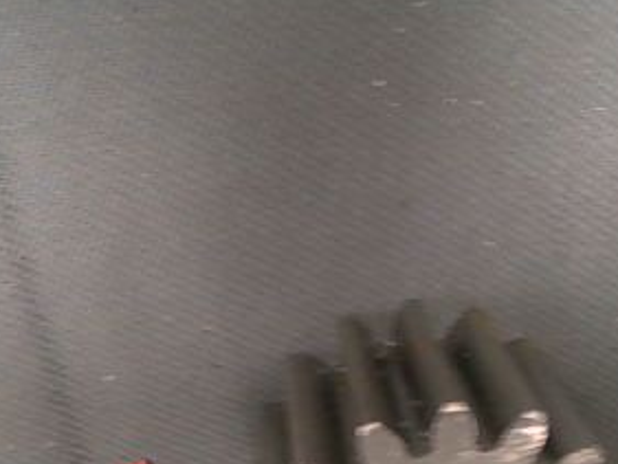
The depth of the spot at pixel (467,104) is 10.0cm.
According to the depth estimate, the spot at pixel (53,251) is 10.2cm from the camera.
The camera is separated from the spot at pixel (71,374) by 10.8cm.
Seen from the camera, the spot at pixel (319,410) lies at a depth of 9.8cm.
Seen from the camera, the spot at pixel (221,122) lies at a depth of 9.8cm.
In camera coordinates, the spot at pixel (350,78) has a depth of 9.8cm.
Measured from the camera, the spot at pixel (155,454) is 11.3cm away.
